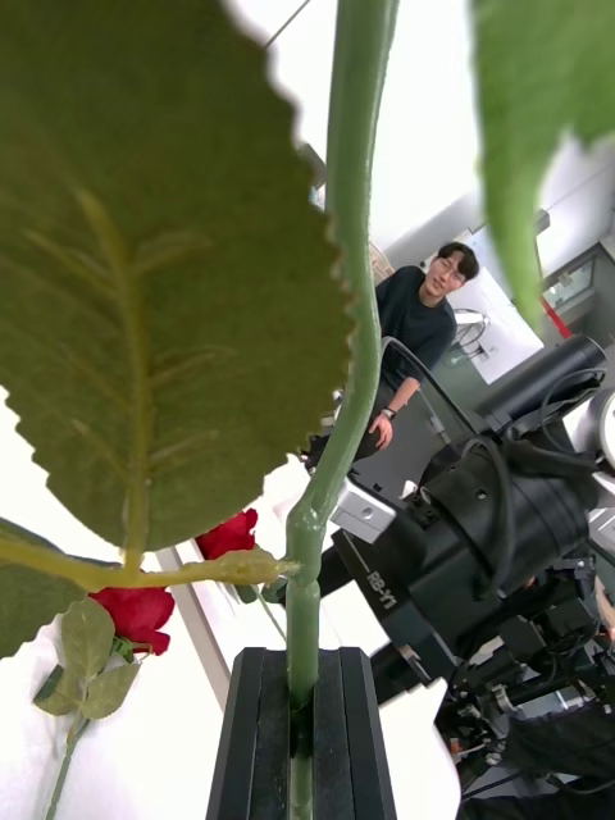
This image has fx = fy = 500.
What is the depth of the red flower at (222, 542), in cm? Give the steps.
Actual size ≈ 7.2 cm
Edges: (201, 553), (255, 526)
Size in pixels = √((255 - 201)² + (553 - 526)²) = 60 px
Distance = focal length × actual size / size in pixels = 500 × 7.2 / 60 = 60.0 cm
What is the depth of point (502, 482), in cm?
29.6
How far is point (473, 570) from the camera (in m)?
0.29
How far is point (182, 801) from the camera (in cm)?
44.0
